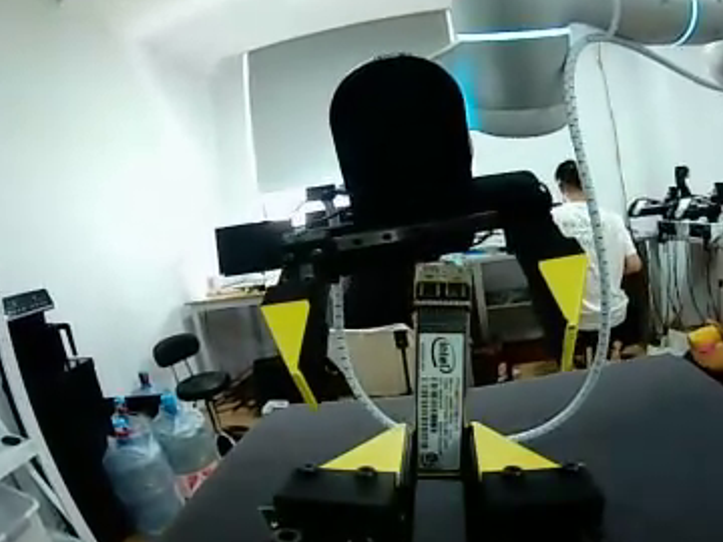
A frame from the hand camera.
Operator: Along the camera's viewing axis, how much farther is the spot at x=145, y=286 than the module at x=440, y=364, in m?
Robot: 2.18 metres, approximately.
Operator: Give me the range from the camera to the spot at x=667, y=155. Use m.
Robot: About 2.32 metres.
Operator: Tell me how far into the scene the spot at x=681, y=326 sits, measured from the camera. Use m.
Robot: Somewhere near 1.86 metres.
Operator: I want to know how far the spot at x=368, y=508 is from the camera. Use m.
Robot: I'd say 0.08 metres.
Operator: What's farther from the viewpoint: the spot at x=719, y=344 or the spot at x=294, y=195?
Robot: The spot at x=294, y=195, I'd say.
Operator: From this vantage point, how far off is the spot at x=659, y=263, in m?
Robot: Looks like 2.08 metres.
